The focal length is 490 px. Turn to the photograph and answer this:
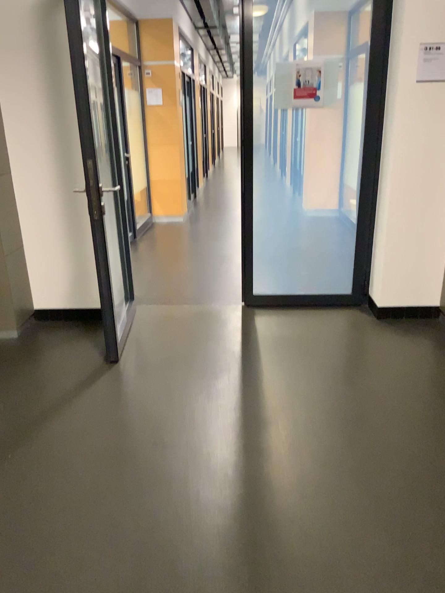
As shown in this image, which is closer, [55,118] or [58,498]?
[58,498]

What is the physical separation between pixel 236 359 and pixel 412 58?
7.09 feet

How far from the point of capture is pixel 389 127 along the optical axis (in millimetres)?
3309

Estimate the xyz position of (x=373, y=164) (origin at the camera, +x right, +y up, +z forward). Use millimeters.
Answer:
(1063, 881, 3445)

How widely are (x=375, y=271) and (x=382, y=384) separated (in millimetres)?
1083

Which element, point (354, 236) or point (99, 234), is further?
point (354, 236)

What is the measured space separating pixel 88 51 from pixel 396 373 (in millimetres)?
2411

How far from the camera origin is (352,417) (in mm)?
2451

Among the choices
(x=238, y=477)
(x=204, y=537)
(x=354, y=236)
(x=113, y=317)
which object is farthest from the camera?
(x=354, y=236)

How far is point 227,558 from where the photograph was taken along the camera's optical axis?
1.67 metres

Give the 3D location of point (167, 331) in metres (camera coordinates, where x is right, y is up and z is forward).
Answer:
(-0.39, -0.30, 3.53)

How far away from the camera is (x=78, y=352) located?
3.22m

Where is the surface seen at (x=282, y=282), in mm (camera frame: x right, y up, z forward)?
(481, 58, 3861)

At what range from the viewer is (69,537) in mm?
1777

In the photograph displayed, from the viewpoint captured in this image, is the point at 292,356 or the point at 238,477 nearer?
the point at 238,477

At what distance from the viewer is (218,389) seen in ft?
9.01

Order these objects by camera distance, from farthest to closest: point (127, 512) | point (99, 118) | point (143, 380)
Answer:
point (143, 380), point (99, 118), point (127, 512)

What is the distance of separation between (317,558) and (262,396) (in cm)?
106

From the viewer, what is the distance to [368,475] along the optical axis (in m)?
2.06

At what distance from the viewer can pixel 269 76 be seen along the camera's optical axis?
3330 millimetres

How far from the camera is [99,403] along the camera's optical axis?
2.63m

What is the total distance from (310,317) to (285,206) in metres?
0.86

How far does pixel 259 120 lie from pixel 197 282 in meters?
1.66
